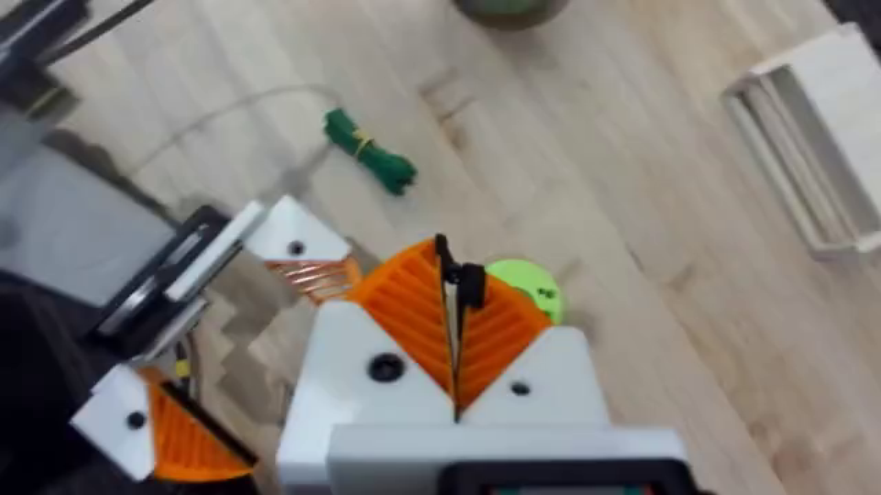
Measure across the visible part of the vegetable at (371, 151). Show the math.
True size: about 10.2 cm
Opposite edges: (326, 112), (410, 186)
Size in pixels = sqrt((410 - 326)^2 + (186 - 112)^2) = 112 px
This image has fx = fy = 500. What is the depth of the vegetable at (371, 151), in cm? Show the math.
Distance = focal length * true size / size in pixels = 500 * 10.2 / 112 = 45.5 cm
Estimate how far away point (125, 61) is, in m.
0.495
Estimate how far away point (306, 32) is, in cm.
50.1
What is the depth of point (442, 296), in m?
0.171
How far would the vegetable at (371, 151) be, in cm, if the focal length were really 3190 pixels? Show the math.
Distance = focal length * true size / size in pixels = 3190 * 10.2 / 112 = 290.5 cm
